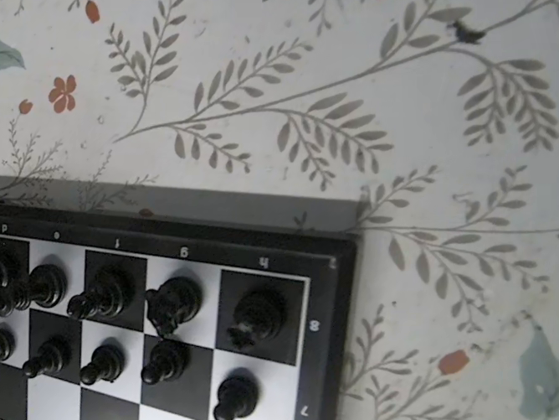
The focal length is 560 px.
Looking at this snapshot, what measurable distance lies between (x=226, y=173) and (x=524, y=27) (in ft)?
0.331

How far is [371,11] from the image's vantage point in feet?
0.767

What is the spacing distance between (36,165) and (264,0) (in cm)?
12.4

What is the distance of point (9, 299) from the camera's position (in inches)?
9.95

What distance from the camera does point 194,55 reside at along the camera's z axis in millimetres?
248

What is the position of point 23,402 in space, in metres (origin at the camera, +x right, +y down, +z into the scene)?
(-0.126, 0.092, 0.262)

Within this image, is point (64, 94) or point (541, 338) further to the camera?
point (64, 94)

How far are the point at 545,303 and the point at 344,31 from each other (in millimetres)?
108

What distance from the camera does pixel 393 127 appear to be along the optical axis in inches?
9.25

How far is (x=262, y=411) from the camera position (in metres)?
0.235

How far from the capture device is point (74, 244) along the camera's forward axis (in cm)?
24.8

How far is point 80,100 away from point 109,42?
0.027m

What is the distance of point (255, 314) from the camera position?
8.56 inches

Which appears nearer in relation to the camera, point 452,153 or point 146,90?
point 452,153

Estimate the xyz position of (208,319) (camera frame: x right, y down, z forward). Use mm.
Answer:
(-28, 42, 237)

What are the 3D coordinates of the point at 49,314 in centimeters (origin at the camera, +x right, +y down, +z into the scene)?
(-10.6, 4.6, 25.3)

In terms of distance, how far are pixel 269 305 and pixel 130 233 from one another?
0.064 meters

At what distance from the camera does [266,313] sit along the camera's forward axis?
0.724 ft

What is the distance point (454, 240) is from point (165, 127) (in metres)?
0.115

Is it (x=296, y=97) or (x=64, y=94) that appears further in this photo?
(x=64, y=94)

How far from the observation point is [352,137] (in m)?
0.238
